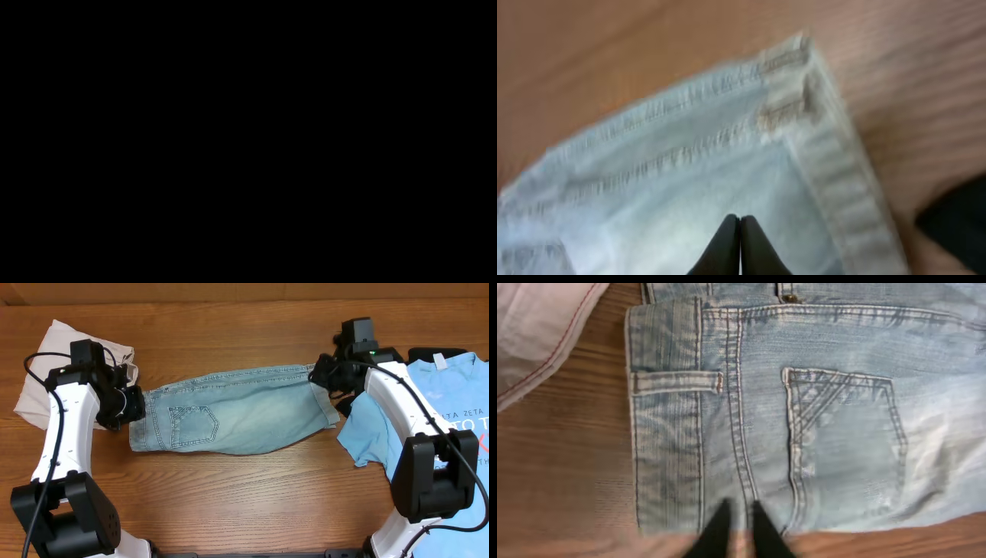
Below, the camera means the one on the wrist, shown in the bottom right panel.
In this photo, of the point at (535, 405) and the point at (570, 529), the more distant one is the point at (570, 529).
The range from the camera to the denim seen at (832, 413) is 222 millimetres.
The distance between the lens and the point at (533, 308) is 133 millimetres.
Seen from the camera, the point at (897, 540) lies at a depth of 301 millimetres.
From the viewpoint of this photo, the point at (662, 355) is 177 millimetres away.
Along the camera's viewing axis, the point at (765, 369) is 198 millimetres out.
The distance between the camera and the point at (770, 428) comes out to 212 millimetres.
